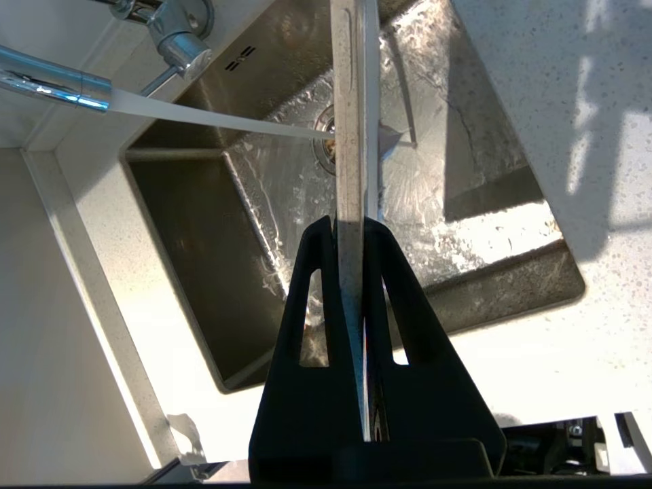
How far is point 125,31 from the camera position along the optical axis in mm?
560

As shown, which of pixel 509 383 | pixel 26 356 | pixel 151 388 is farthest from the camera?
pixel 151 388

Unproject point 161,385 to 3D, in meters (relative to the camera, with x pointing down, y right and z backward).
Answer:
(0.256, -0.299, -0.775)

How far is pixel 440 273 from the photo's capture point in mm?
664

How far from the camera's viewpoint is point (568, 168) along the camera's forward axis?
1.183ft

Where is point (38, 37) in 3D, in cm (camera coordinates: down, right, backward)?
(-25.0, -34.7, -50.7)

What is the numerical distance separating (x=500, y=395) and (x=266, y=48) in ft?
1.631

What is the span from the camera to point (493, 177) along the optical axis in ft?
1.944

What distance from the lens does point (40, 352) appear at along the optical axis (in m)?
0.690

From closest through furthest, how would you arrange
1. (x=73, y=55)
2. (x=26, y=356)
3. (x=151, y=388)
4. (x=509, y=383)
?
(x=509, y=383) → (x=73, y=55) → (x=26, y=356) → (x=151, y=388)

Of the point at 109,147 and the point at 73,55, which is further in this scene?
the point at 109,147

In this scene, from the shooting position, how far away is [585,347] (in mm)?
370

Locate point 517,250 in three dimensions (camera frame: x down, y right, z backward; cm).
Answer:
(0.8, 24.8, -58.0)

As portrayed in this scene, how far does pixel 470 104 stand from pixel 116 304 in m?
0.688

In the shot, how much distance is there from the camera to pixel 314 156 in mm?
779

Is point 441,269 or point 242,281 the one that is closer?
point 441,269

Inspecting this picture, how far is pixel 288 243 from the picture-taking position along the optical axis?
841 millimetres

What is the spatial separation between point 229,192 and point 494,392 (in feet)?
2.028

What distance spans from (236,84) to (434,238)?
14.65 inches

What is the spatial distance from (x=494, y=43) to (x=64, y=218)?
752mm

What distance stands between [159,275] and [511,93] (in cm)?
58.0

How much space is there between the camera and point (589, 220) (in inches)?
14.01
